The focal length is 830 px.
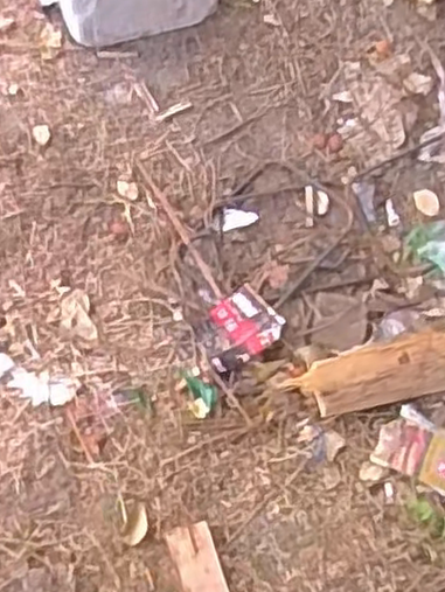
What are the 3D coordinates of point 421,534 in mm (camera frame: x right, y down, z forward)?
(190, 227, 796)

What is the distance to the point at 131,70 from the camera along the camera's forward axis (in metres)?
1.035

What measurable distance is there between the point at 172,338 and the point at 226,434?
0.117 metres

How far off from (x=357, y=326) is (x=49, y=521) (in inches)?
14.64

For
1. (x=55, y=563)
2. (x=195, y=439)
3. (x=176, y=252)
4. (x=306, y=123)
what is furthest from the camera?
(x=306, y=123)

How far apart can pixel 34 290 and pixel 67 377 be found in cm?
11.1

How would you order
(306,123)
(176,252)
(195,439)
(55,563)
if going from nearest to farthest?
1. (55,563)
2. (195,439)
3. (176,252)
4. (306,123)

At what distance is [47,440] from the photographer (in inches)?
32.67

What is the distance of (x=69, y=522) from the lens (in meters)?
0.785

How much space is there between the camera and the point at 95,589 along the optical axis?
750 mm

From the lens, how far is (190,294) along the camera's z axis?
909mm

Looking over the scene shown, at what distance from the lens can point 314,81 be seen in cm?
104.9

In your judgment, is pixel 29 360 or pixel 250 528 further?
pixel 29 360

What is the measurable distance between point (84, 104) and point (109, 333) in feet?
0.990

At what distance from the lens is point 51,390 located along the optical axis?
854mm

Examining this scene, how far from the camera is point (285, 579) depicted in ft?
2.499

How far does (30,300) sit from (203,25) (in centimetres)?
43.5

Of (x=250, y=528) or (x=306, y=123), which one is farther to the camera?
(x=306, y=123)

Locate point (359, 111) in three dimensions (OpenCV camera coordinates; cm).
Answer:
(17.3, -23.4, 103.3)

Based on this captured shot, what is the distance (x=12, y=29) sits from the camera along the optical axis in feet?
3.439

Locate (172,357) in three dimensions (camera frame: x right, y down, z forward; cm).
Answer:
(-5.2, 6.4, 87.1)

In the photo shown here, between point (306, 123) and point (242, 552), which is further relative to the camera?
point (306, 123)

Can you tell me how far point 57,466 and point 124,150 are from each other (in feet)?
1.237
